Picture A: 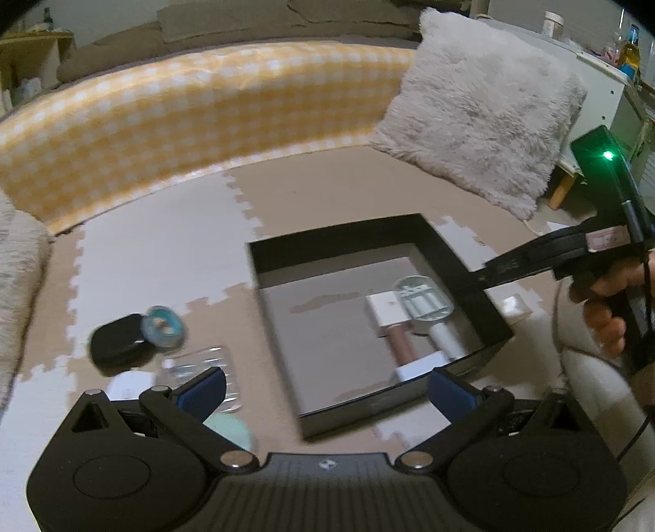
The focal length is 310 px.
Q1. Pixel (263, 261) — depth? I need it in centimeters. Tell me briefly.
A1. The photo places pixel (263, 261) at a depth of 30.5 cm.

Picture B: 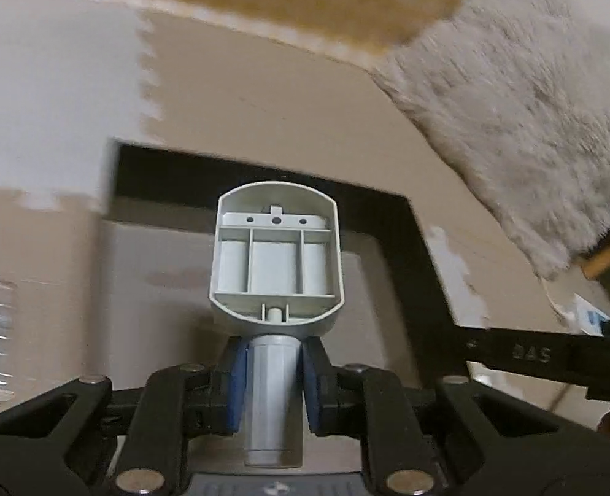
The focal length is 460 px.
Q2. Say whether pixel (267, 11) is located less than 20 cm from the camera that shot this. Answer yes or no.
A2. no

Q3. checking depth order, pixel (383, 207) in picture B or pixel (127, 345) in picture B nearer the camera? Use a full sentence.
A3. Looking at pixel (383, 207) in picture B and pixel (127, 345) in picture B, what sits nearer the lens is pixel (127, 345) in picture B.

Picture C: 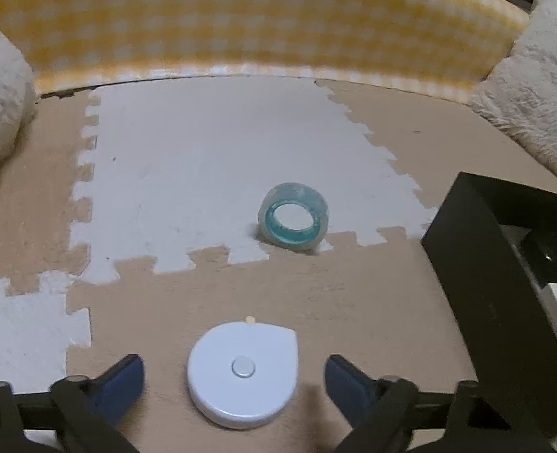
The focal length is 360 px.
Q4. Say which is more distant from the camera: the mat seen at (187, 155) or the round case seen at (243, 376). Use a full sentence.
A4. Ranking the mat seen at (187, 155) and the round case seen at (243, 376) by depth, the farther comes out as the mat.

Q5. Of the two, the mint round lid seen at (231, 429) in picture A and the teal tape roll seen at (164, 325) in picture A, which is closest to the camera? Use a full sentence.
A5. Measured from the camera, the closer of the mint round lid seen at (231, 429) in picture A and the teal tape roll seen at (164, 325) in picture A is the mint round lid.

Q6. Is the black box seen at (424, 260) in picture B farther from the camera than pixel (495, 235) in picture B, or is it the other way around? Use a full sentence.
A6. Depth comparison of the black box seen at (424, 260) in picture B and pixel (495, 235) in picture B: the farther is pixel (495, 235) in picture B.

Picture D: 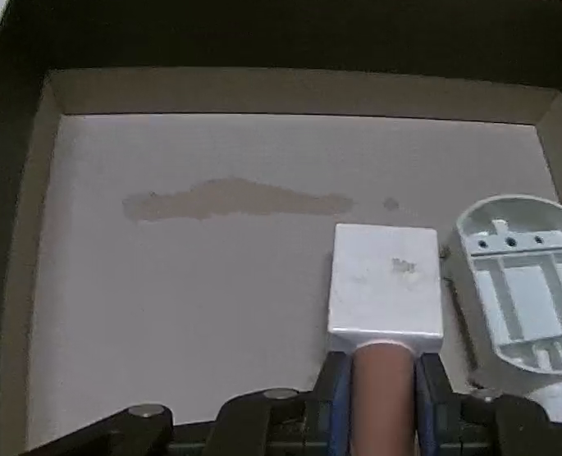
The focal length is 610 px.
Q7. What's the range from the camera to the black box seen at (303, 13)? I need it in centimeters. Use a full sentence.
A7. The depth of the black box seen at (303, 13) is 18.4 cm.

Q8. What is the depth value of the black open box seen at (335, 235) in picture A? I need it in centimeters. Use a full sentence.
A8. The estimated depth of the black open box seen at (335, 235) in picture A from the camera is 31.4 cm.

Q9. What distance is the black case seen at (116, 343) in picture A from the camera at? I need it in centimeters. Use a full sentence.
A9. The black case seen at (116, 343) in picture A lies at roughly 24.7 cm from the camera.

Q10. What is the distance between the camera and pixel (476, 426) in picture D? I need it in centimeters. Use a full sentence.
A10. In camera coordinates, pixel (476, 426) in picture D has a depth of 10.1 cm.

